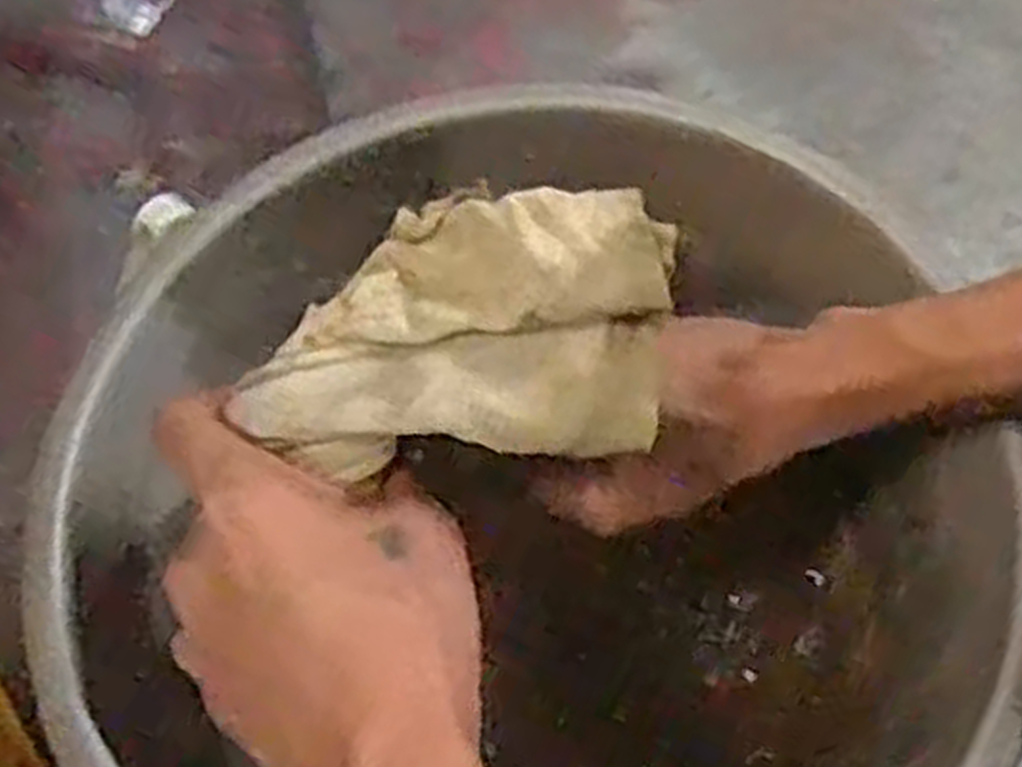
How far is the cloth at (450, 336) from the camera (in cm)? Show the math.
Edge pixels: (223, 404), (655, 355)
Physical span ~ 11.7 cm
Apparent span = sqrt((655 - 223)**2 + (404 - 355)**2) = 435 px
Focal length ~ 1260 px
Depth = focal length * physical span / apparent span = 1260 * 11.7 / 435 = 33.9 cm
